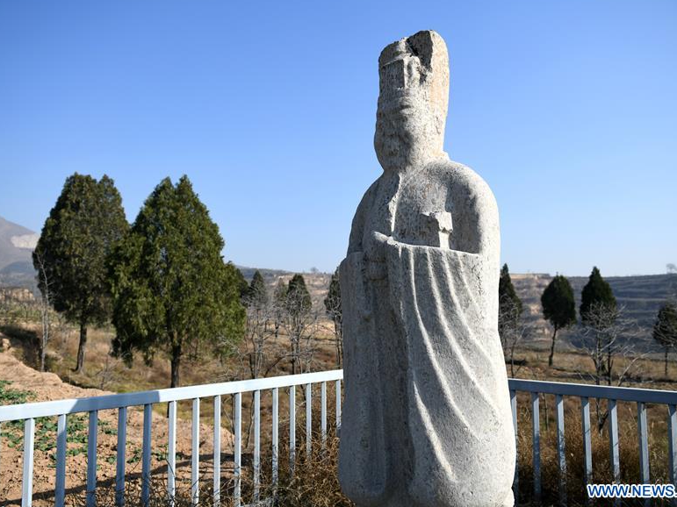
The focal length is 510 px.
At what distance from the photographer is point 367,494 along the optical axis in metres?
2.65

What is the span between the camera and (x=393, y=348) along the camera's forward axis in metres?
2.76

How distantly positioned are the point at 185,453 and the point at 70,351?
18.2 metres

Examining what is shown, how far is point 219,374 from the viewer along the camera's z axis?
18.3 meters

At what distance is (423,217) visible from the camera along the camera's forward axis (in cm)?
283

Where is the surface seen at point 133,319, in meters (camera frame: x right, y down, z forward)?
(-6.83, 2.20, 16.85)

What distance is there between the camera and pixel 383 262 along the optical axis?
2806mm

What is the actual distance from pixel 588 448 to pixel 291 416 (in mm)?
2707

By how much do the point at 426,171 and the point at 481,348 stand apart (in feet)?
3.45

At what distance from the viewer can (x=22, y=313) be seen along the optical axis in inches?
969

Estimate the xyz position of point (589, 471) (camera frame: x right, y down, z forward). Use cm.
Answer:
(224, 194, 459)

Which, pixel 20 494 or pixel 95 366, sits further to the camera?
pixel 95 366

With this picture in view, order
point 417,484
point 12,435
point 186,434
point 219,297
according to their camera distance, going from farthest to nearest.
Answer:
point 219,297 > point 186,434 > point 12,435 > point 417,484

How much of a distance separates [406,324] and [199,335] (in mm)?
15745

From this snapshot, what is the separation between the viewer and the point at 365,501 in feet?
8.76

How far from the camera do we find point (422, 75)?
3.08 metres

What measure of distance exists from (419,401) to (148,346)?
647 inches

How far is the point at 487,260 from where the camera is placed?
8.82 feet

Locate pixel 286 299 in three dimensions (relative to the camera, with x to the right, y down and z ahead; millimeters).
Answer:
(-1890, 1680, 18574)

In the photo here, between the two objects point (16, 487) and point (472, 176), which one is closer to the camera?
point (472, 176)

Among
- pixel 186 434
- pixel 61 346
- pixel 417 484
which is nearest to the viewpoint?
pixel 417 484

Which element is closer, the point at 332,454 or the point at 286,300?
the point at 332,454

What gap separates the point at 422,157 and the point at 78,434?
7.42 m
